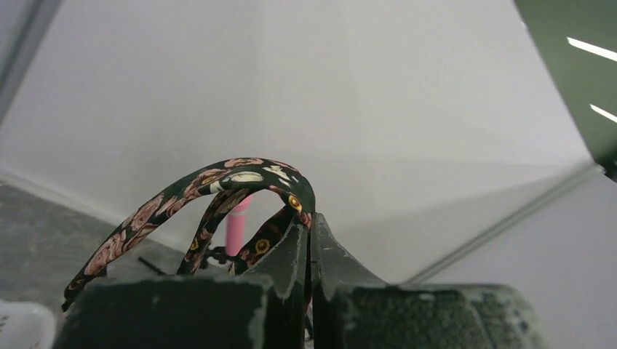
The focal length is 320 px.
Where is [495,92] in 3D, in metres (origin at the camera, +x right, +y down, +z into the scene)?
(0.422, -0.192, 0.725)

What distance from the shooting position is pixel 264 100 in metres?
0.651

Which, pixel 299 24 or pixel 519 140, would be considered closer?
pixel 299 24

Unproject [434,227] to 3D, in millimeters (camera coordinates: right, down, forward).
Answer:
(383, 164, 997)

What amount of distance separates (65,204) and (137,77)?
348mm

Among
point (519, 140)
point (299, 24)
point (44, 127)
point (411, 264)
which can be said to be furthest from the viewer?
point (411, 264)

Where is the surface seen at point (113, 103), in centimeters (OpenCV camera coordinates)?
(-38.6, -13.9, 60.3)

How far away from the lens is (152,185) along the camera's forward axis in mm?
735

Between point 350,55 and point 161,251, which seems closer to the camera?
point 350,55

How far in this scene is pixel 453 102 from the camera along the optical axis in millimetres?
726

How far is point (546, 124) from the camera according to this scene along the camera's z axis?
804 mm

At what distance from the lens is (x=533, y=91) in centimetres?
73.7

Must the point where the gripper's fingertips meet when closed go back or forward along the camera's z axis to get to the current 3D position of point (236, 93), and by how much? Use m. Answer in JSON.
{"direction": "forward", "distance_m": 0.483}

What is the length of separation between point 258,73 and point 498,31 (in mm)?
496

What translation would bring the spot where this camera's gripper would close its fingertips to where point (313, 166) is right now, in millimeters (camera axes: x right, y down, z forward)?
(1, -42, 626)

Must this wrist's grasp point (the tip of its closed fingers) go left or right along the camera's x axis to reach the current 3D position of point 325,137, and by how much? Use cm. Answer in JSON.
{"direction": "right", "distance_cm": 3.0}

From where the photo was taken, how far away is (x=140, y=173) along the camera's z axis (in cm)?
71.2

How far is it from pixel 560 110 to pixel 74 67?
1.071 m

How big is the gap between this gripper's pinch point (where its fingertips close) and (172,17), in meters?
0.533

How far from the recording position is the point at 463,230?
1.031m

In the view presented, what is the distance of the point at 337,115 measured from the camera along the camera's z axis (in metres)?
0.699

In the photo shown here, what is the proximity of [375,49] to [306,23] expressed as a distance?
0.148m

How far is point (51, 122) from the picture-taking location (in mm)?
607

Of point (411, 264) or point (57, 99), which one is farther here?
point (411, 264)

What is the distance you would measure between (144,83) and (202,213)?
353mm

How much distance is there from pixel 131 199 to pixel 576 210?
1.204 m

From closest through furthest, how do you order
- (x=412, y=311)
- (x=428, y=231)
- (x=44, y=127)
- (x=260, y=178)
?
(x=412, y=311) → (x=260, y=178) → (x=44, y=127) → (x=428, y=231)
